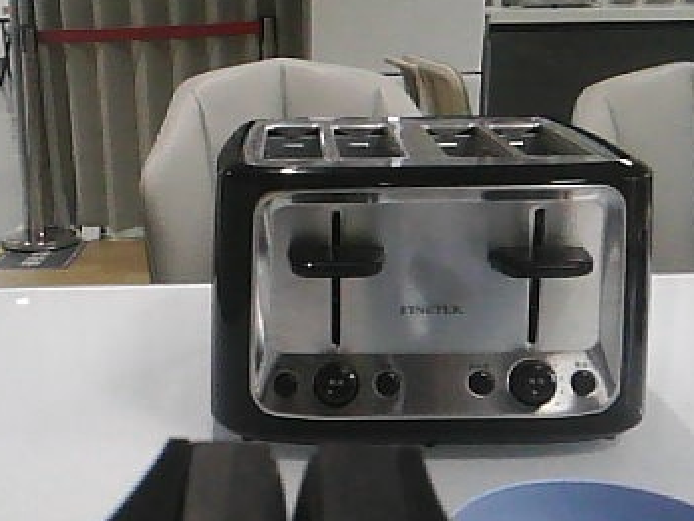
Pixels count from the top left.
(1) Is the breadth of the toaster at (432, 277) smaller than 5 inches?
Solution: no
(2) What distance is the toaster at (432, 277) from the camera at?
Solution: ~56.0 centimeters
